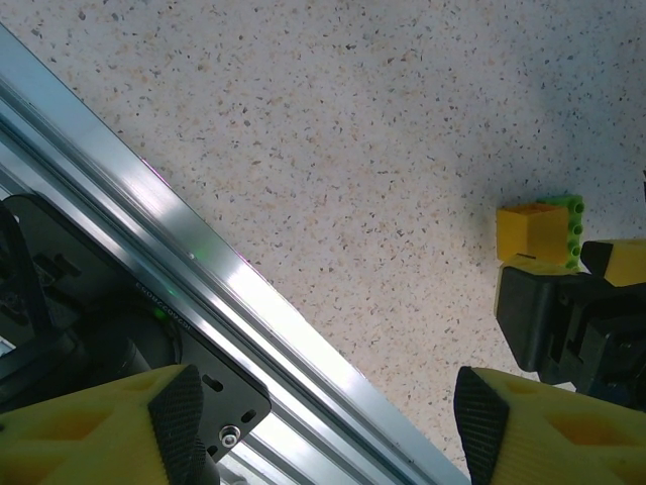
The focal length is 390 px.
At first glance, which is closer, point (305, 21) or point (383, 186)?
point (305, 21)

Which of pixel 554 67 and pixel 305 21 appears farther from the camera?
pixel 554 67

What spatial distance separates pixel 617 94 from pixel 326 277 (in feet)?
0.814

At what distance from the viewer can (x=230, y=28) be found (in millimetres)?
218

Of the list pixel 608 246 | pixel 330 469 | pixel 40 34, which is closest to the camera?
pixel 40 34

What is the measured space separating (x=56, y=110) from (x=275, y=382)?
21.1cm

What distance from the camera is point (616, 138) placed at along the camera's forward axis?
28.9cm

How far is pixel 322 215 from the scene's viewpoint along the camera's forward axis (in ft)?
0.827

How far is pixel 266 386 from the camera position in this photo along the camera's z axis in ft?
0.885

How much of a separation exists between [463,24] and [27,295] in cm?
30.4

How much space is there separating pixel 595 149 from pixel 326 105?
0.205m

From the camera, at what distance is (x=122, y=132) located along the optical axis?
217 mm

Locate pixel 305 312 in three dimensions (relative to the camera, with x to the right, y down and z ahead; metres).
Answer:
(-0.012, 0.047, 0.264)

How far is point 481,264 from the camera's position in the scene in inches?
11.27

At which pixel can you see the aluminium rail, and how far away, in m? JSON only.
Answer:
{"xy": [203, 264], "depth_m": 0.245}

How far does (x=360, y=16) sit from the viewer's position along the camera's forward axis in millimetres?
231

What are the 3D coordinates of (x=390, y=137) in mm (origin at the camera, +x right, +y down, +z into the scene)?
(43, -66, 251)

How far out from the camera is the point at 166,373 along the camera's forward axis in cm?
8.3
